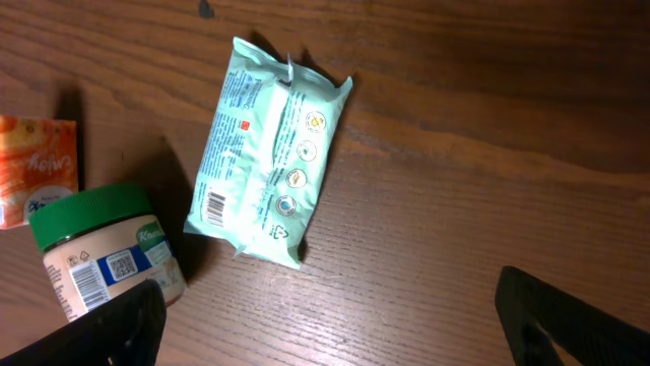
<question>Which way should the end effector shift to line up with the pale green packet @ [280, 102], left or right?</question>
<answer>Left</answer>
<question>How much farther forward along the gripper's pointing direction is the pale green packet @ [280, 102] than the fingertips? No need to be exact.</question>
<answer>About 0.12 m</answer>
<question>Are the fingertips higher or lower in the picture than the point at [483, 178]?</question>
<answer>Lower</answer>
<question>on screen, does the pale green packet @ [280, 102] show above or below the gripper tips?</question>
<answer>Above</answer>
